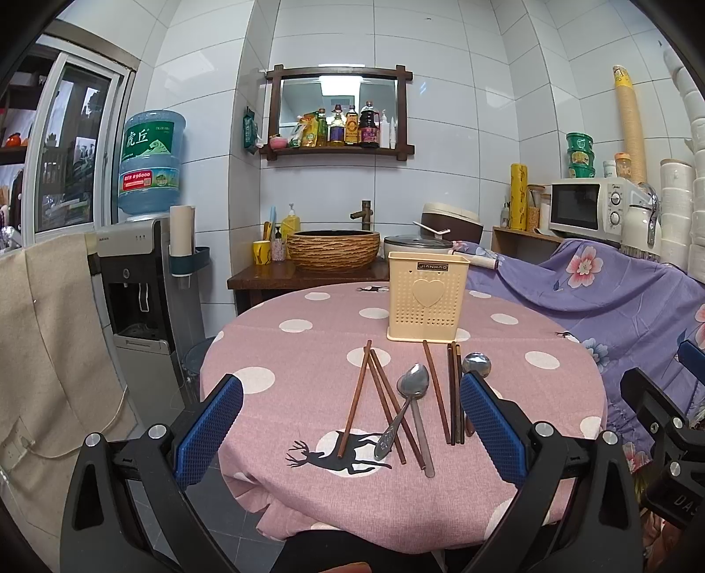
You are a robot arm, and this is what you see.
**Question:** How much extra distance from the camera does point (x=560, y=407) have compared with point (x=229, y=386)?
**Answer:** about 173 mm

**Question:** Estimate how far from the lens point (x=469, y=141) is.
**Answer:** about 1224 mm

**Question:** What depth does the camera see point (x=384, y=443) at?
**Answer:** about 248 mm

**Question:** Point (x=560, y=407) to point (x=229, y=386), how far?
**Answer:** about 395 mm

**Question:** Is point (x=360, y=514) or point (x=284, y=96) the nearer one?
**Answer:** point (x=360, y=514)

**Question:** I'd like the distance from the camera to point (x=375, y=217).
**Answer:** about 1343 mm

